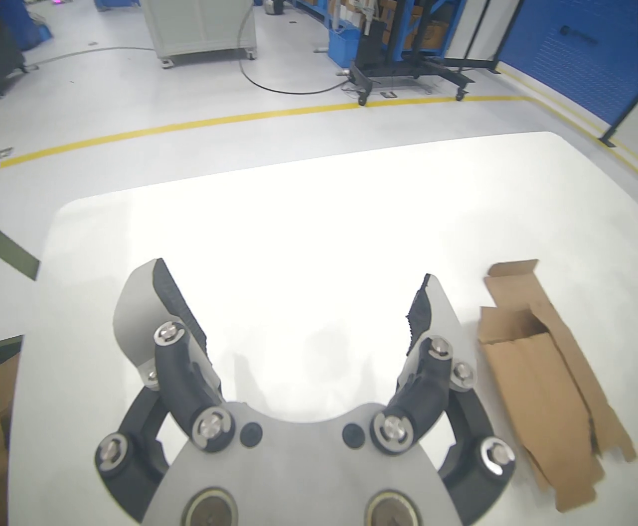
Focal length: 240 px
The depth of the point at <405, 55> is 2.080 meters.
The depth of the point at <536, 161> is 0.437 meters.
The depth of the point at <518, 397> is 0.186 meters.
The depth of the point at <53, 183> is 1.319 meters.
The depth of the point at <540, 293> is 0.279 meters.
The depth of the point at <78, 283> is 0.247 meters.
